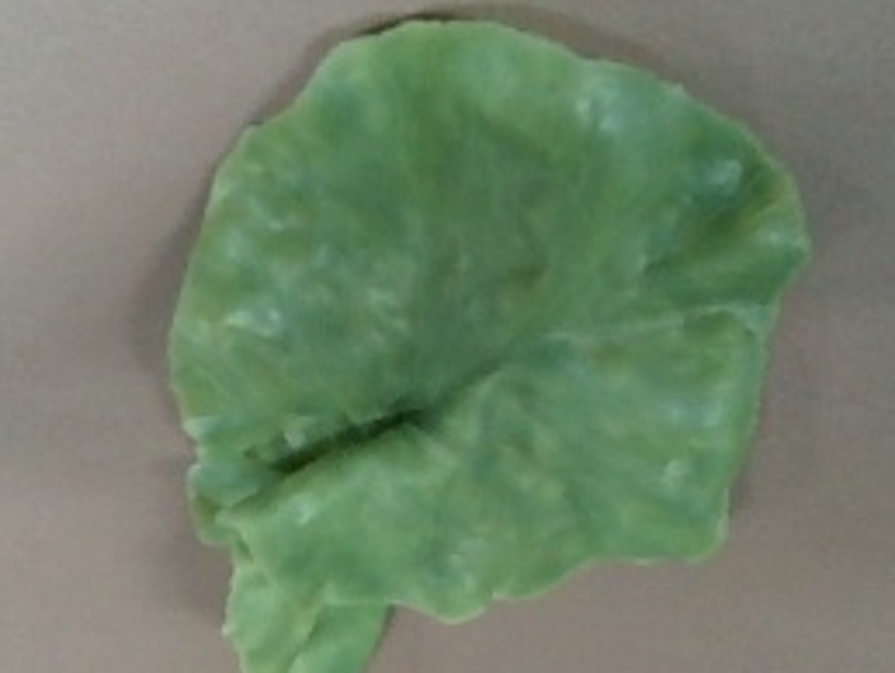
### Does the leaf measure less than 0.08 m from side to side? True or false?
False

